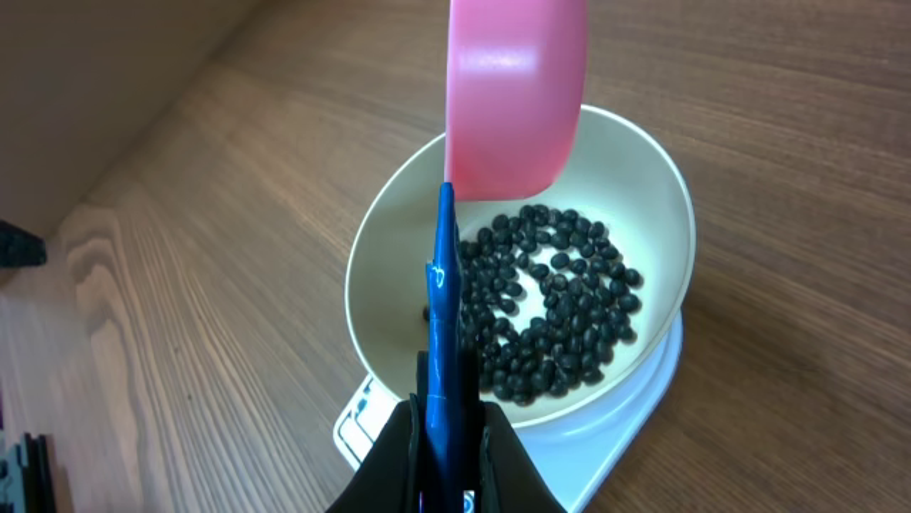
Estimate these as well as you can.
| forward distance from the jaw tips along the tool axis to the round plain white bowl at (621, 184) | 162 millimeters |
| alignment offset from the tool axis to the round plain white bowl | Right: 88 millimeters and up: 5 millimeters |
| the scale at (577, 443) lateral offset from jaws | Right: 64 millimeters |
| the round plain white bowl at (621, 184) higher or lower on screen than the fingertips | Higher |
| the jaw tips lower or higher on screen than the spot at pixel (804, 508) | Higher |
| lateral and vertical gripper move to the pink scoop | Right: 16 millimeters and up: 73 millimeters |
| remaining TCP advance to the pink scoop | 51 millimeters |
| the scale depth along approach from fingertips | 102 millimeters |
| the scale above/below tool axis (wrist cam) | Down: 113 millimeters |
